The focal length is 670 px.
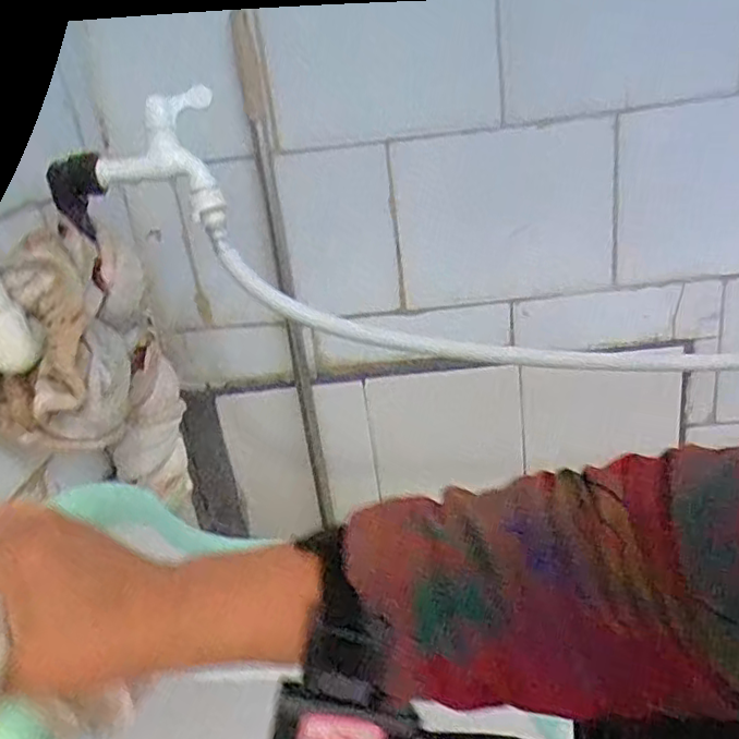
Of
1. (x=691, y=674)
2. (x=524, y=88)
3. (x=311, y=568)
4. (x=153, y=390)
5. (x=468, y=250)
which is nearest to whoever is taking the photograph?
(x=691, y=674)

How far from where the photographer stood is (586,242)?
1.089 m

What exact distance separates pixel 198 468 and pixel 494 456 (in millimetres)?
414

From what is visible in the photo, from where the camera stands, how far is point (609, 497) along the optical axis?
288mm

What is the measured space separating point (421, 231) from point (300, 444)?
43.5 centimetres

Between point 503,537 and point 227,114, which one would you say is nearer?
point 503,537

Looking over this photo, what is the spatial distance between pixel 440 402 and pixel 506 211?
330 mm

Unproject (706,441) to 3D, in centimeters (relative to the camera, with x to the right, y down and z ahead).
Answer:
(44.2, 9.5, 88.0)

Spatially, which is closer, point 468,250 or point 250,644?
point 250,644

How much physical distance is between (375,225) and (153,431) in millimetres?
360

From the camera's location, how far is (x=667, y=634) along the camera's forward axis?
0.858ft

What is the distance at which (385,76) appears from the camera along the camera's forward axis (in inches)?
44.62

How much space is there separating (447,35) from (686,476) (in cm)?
76.8

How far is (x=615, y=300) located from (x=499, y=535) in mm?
569

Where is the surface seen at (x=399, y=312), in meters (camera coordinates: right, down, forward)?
(0.037, -0.072, 0.839)

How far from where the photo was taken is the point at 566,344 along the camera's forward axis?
0.850 meters

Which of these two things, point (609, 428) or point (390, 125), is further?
point (390, 125)

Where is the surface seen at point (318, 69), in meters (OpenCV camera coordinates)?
(-0.100, -0.590, 1.319)

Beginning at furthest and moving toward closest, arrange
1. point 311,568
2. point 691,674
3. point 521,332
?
point 521,332 → point 311,568 → point 691,674

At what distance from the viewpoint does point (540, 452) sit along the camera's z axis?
93.0 cm

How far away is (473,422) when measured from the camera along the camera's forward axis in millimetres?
904

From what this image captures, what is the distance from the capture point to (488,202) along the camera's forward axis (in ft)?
3.235

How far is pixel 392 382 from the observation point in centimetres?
88.5
